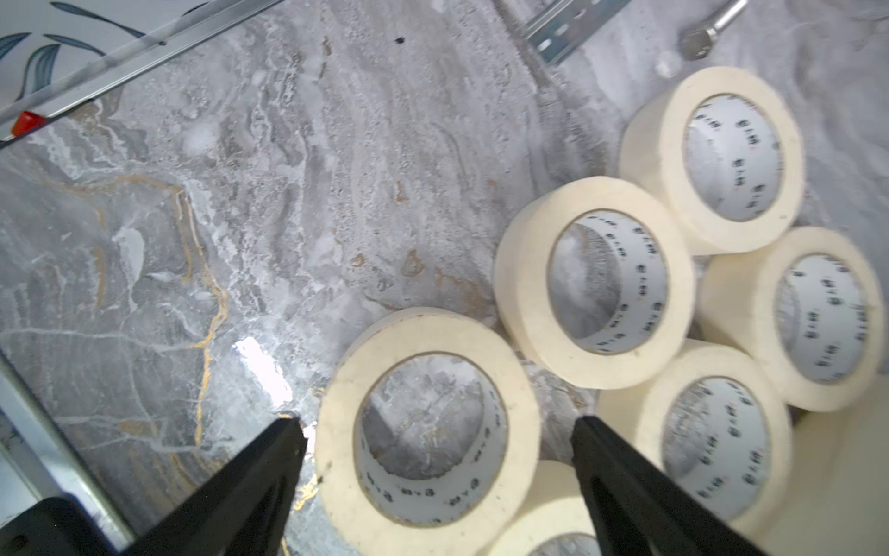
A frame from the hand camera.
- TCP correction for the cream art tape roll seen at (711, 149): right by 0.22 m; up by 0.05 m
